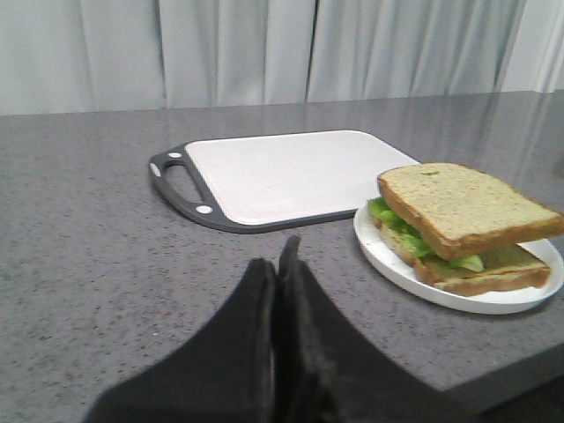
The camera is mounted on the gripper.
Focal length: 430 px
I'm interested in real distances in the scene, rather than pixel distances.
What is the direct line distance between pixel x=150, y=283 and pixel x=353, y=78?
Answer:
approx. 27.2 inches
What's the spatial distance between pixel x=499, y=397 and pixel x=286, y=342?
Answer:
approx. 11.5 inches
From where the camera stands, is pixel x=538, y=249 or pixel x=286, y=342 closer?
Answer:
pixel x=286, y=342
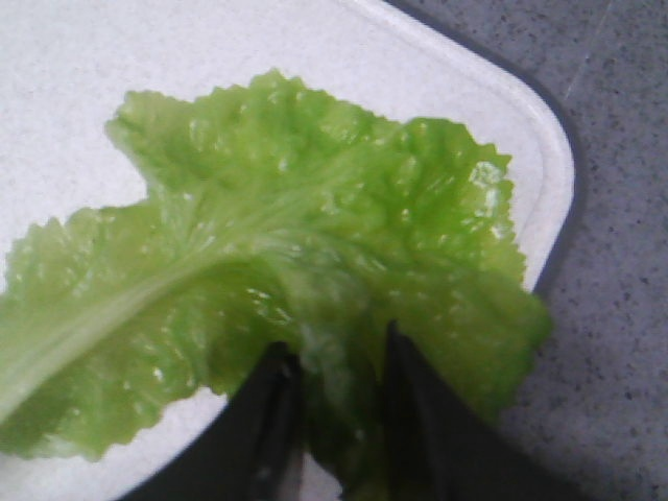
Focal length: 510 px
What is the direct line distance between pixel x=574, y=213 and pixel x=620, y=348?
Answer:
approx. 1.8 inches
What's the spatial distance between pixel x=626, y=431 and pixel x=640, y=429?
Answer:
approx. 0.2 inches
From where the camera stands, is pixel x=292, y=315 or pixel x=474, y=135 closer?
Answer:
pixel x=292, y=315
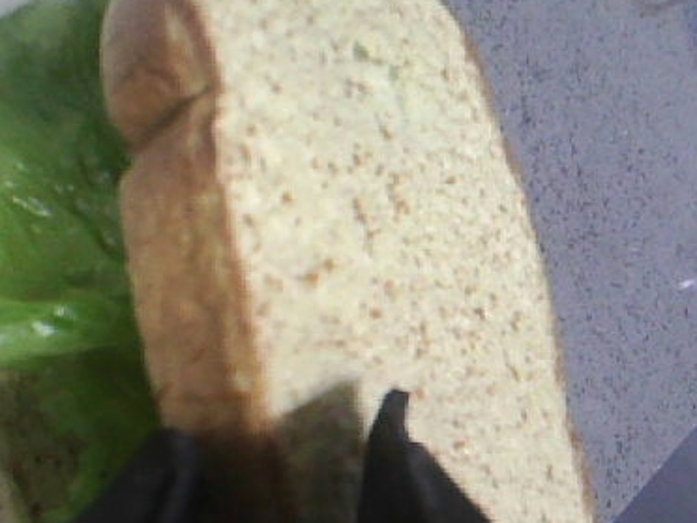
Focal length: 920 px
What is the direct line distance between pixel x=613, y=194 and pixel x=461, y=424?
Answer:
approx. 9.9 inches
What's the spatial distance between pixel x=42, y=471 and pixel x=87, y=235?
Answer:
approx. 1.6 inches
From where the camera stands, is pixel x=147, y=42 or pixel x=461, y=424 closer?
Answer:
pixel x=147, y=42
